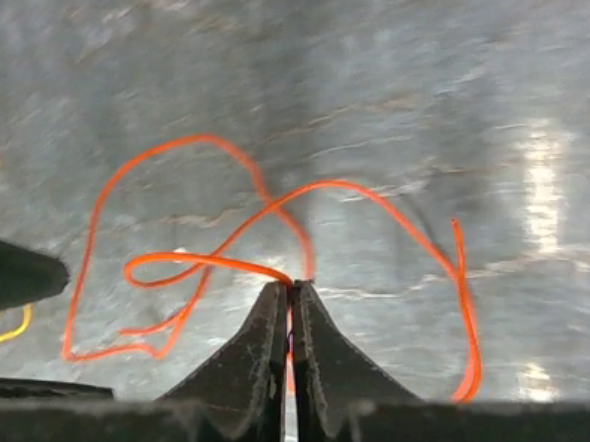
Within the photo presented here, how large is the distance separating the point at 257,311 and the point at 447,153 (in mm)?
115

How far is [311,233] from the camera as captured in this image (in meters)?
0.231

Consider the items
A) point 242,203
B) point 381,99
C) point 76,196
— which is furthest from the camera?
point 76,196

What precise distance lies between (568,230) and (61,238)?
0.694ft

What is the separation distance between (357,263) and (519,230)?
0.060 metres

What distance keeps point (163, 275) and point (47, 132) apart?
8.1cm

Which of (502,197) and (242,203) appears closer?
(502,197)

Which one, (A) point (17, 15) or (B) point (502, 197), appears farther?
(A) point (17, 15)

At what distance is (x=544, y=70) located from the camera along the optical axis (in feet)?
0.635

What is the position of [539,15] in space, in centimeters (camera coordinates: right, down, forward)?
(8.0, -6.7, 19.1)

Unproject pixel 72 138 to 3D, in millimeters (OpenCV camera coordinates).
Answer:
(-96, -36, 253)

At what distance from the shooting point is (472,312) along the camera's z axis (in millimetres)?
219

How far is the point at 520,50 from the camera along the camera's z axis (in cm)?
19.4

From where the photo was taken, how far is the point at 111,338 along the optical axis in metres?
0.271

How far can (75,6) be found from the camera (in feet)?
0.783

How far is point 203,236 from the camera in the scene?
0.245m

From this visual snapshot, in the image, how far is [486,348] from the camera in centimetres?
22.0

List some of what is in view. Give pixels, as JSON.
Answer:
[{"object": "thin orange cable", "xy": [466, 300]}]
